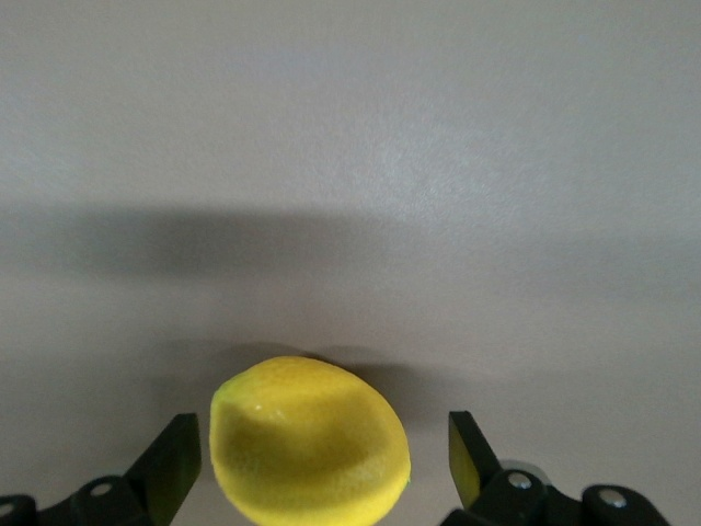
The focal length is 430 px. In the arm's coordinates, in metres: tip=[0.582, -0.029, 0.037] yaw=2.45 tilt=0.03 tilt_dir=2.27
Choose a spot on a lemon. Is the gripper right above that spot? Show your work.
Lemon: pixel (310, 446)
Spot straight below the gripper: (325, 419)
Error right in the image ≈ -0.006 m
Error up in the image ≈ -0.005 m
Image right, in the arm's axes = (cos(yaw), sin(yaw)) = (cos(2.45), sin(2.45)) = (-0.770, 0.638)
Image up, in the arm's axes = (-sin(yaw), cos(yaw)) = (-0.638, -0.770)
Move = error right · image right + error up · image up = -0.006 · (-0.770, 0.638) + (-0.005) · (-0.638, -0.770) = (0.008, 0.000) m
New position = tip + move = (0.582, -0.029) + (0.008, 0.000) = (0.590, -0.029) m
Length of the move = √(0.008² + 0.000²) = 0.008 m
Lined up (within 0.02 m)? 0.008 < 0.02, so yes
